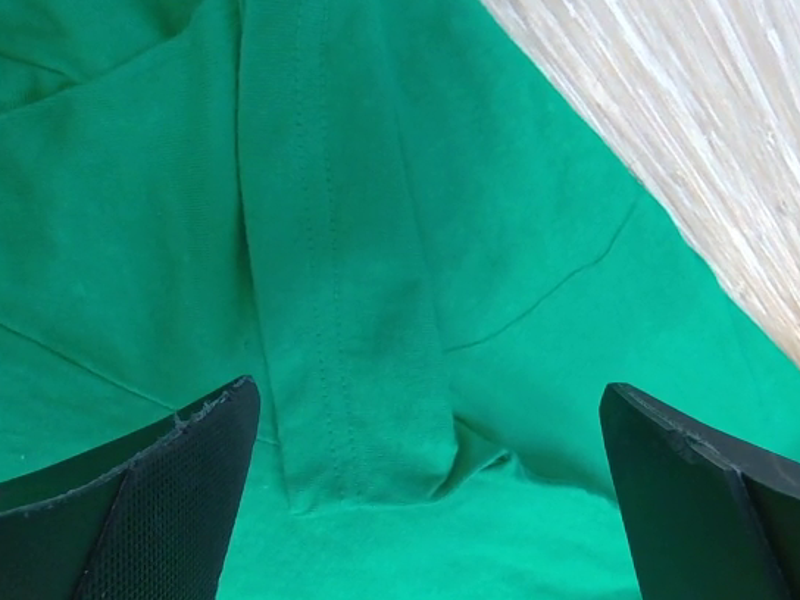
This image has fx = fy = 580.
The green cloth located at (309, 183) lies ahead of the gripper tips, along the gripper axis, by 52 mm.
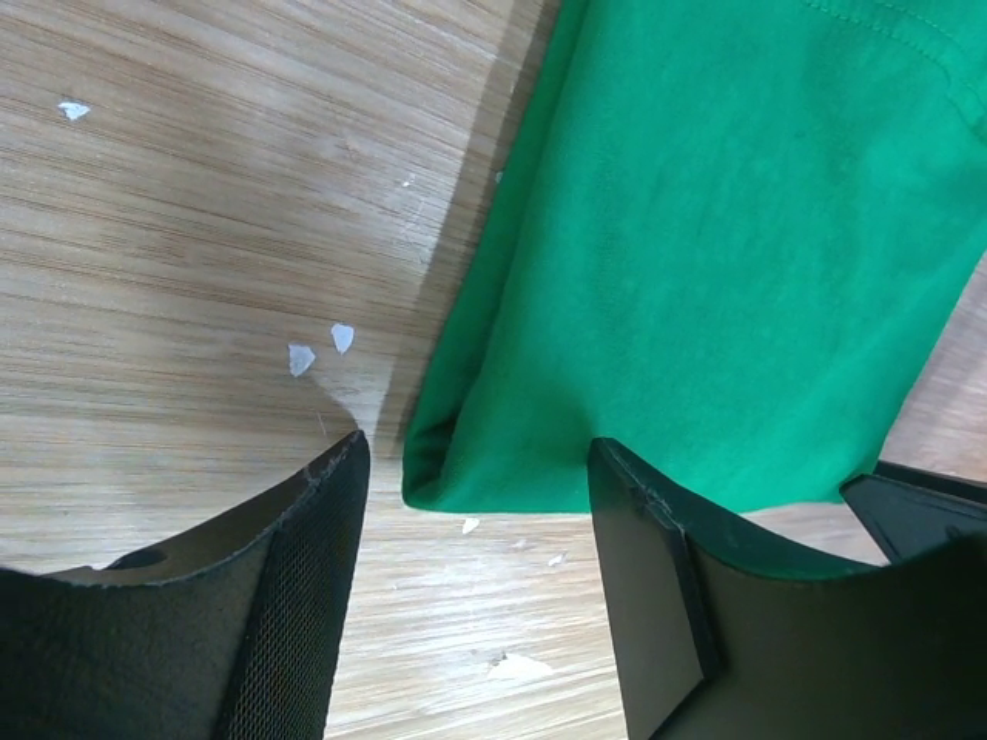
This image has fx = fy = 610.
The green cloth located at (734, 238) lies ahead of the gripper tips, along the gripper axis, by 53 mm.
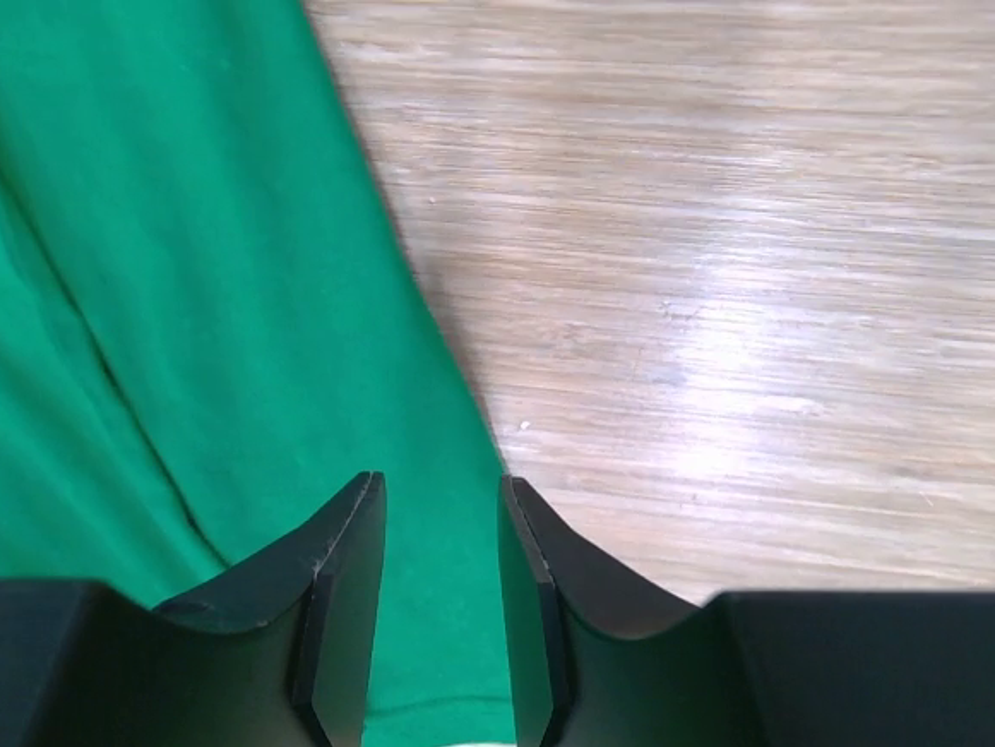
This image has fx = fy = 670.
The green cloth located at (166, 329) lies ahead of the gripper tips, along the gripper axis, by 86 mm.
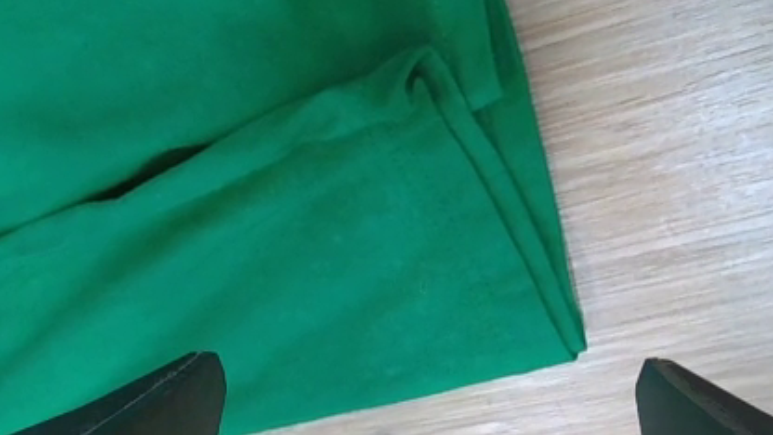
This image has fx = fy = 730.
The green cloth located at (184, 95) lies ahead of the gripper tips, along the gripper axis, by 106 mm.
